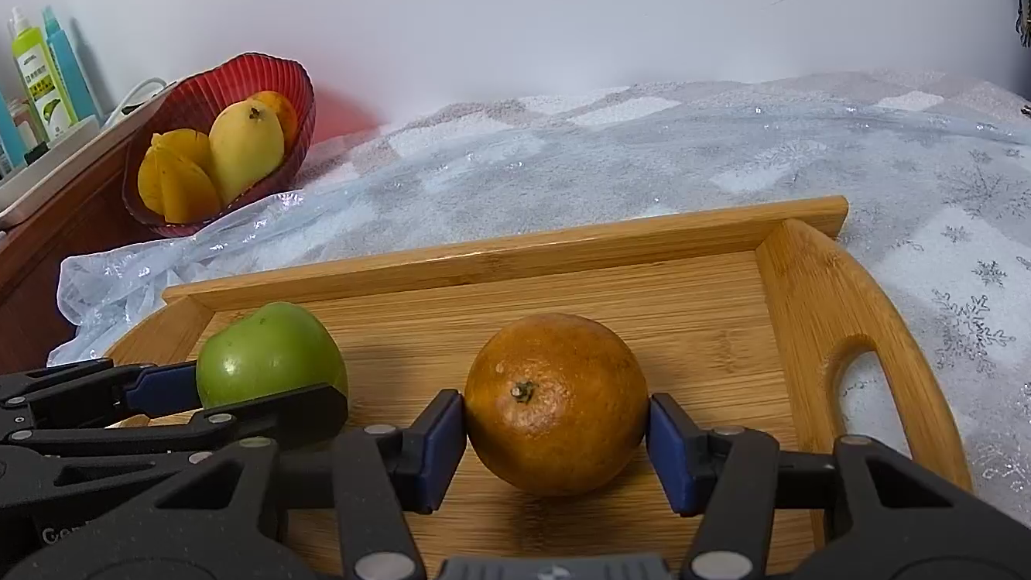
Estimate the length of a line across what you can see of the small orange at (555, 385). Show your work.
Physical size ≈ 4.6 cm
Opposite edges: (555, 314), (555, 495)
Size in the image = 495 - 314 = 181 px
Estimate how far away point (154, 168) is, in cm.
39.1
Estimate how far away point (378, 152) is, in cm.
50.4
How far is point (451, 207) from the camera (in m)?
0.363
